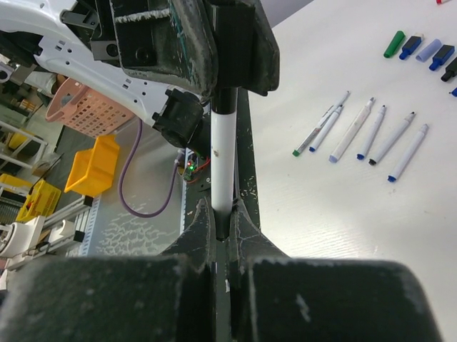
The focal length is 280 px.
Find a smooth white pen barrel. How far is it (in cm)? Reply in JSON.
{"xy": [395, 174], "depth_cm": 33.8}
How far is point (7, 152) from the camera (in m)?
4.056
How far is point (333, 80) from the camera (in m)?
0.465
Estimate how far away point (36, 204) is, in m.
3.009
